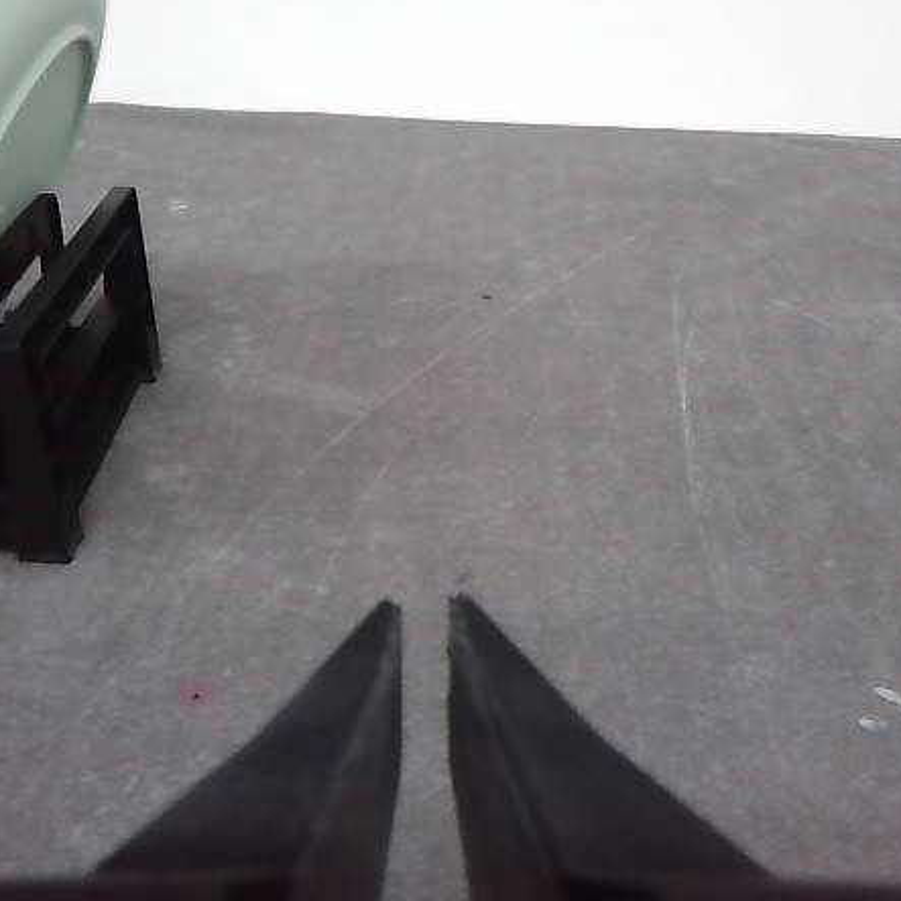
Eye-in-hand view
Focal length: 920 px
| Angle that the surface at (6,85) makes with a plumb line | 13 deg |
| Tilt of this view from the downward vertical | 54 deg |
